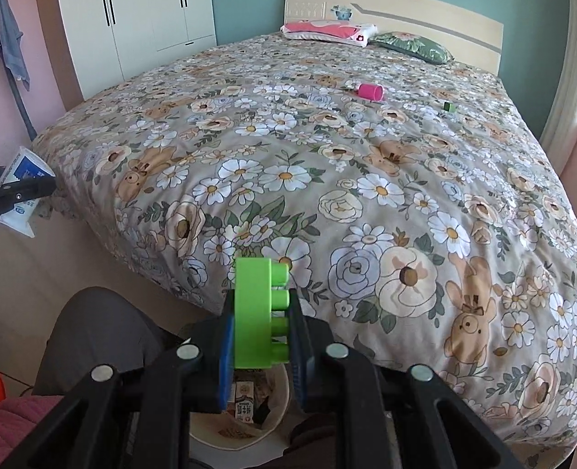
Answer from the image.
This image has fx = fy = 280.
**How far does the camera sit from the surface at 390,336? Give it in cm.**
29.5cm

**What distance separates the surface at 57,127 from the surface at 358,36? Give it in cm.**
178.1cm

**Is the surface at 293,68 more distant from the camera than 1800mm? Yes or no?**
no

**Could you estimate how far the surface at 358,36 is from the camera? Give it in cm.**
147.2cm

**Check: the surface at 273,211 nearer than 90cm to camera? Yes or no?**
yes

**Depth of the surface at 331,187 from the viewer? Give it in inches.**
16.7in

